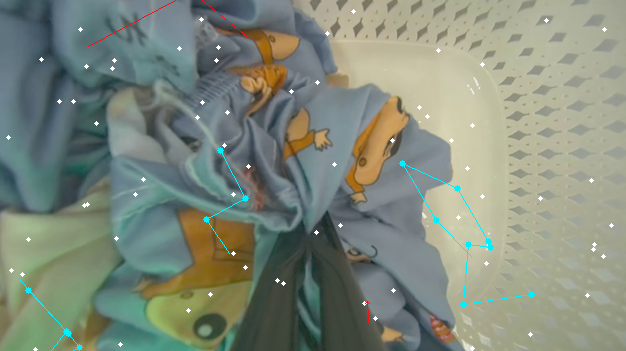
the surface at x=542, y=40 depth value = 0.106 meters.
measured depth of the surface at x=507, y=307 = 0.143 meters.
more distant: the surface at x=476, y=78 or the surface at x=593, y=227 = The surface at x=476, y=78.
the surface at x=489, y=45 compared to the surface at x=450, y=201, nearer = The surface at x=489, y=45.
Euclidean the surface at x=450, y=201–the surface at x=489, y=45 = 0.095 meters.
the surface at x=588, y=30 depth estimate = 0.091 meters.
